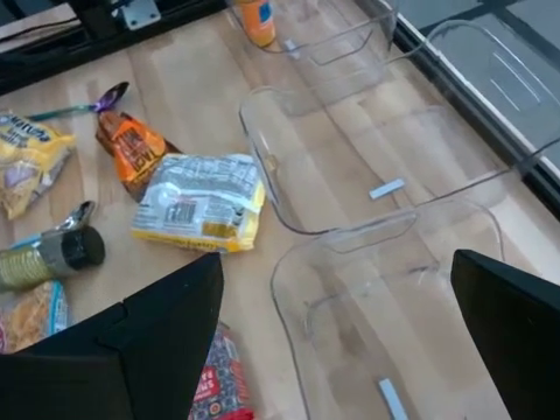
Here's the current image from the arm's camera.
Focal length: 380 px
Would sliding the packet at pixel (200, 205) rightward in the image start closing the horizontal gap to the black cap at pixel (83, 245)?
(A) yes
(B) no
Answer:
B
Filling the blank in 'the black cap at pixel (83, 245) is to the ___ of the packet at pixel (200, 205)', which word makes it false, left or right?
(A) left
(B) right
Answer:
B
